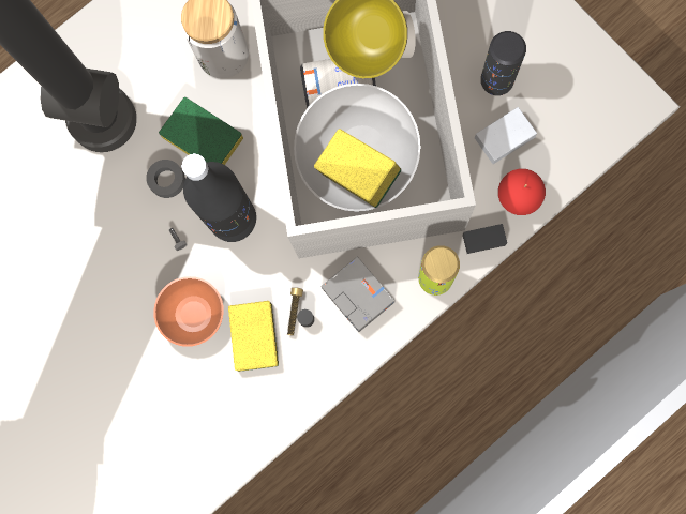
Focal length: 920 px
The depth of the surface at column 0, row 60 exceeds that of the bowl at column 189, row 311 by 91 cm.
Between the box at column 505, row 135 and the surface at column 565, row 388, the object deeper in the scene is the surface at column 565, row 388.
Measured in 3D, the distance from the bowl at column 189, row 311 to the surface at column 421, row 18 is 57 cm.
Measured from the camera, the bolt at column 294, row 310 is 140 cm away.
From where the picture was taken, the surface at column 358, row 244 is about 139 cm away.
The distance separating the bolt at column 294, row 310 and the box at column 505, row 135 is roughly 42 cm.
